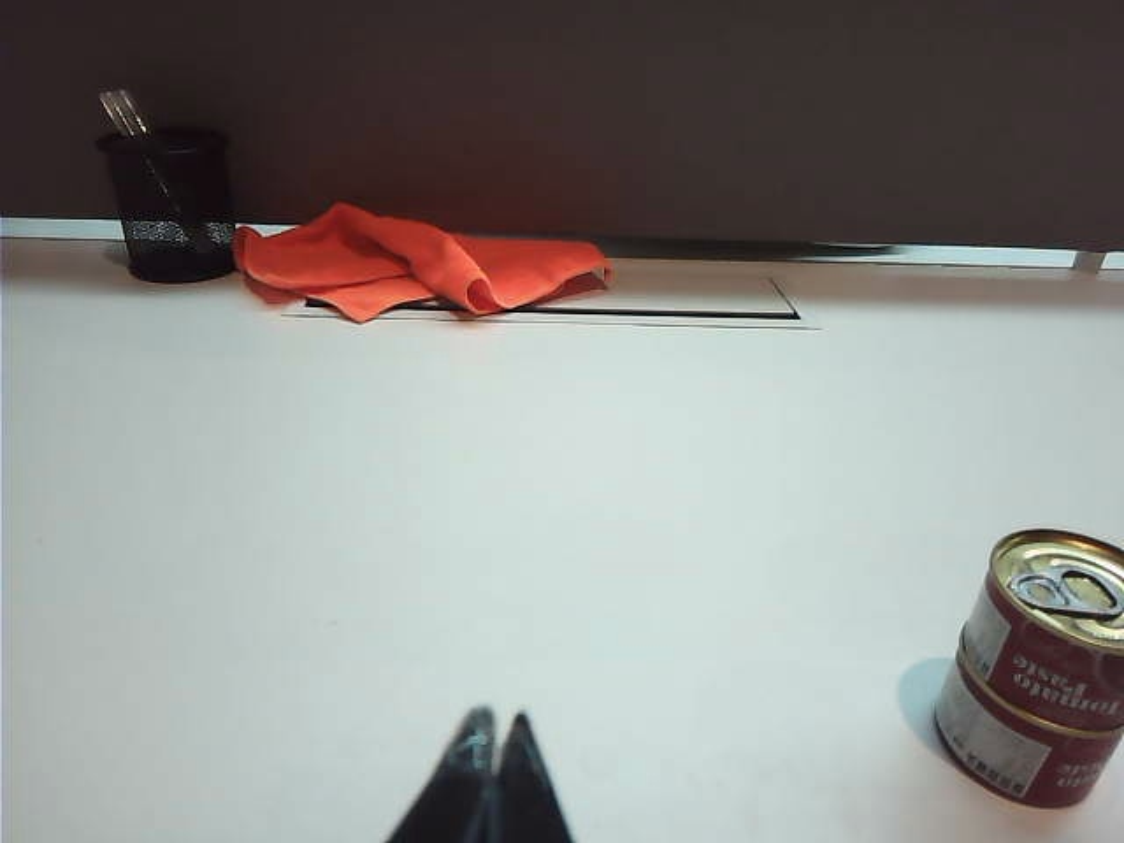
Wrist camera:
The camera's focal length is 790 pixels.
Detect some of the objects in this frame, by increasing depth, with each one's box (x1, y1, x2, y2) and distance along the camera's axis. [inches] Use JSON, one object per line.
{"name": "tomato paste can", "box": [962, 530, 1124, 731], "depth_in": 9.2}
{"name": "tomato paste can", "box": [934, 646, 1124, 808], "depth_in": 9.9}
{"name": "black mesh pen holder", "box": [97, 128, 234, 283], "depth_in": 23.4}
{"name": "red cloth", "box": [234, 204, 609, 321], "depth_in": 25.8}

